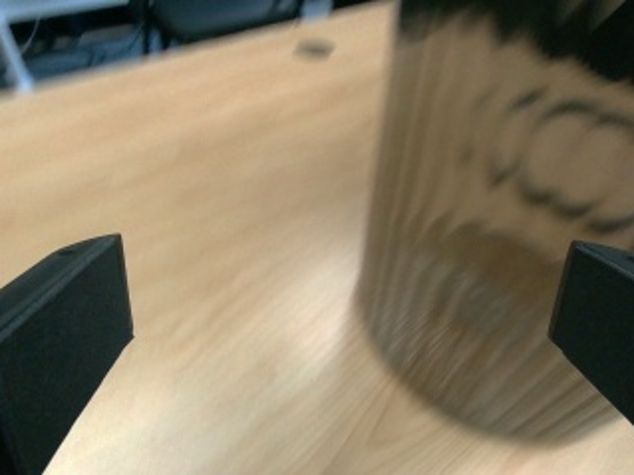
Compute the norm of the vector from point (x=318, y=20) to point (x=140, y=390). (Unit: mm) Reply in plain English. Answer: Measured point to point, point (x=318, y=20) and point (x=140, y=390) are 557 mm apart.
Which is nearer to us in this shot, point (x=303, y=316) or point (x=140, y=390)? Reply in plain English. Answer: Comparing how far point (x=303, y=316) and point (x=140, y=390) are from the camera, the nearer is point (x=140, y=390).
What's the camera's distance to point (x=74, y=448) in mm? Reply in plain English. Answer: From where the picture was taken, point (x=74, y=448) is about 198 mm away.
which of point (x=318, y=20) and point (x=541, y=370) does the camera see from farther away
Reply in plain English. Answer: Of point (x=318, y=20) and point (x=541, y=370), the one farther from the camera is point (x=318, y=20).
